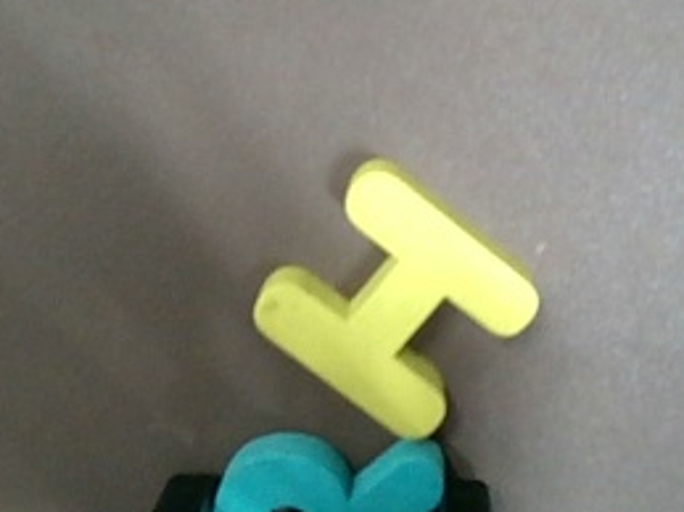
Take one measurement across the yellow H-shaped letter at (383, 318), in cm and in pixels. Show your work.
Real size ~ 2.9 cm
Edge pixels: (332, 383), (461, 222)
Size in pixels = sqrt((461 - 332)**2 + (383 - 222)**2) = 206 px
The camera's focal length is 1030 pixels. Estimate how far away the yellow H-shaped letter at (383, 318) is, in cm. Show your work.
Depth = focal length * real size / size in pixels = 1030 * 2.9 / 206 = 14.5 cm
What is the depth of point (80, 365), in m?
0.15
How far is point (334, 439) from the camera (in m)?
0.15
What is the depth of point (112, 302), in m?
0.15
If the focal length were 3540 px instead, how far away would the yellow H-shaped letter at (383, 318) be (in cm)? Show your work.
Depth = focal length * real size / size in pixels = 3540 * 2.9 / 206 = 49.8 cm
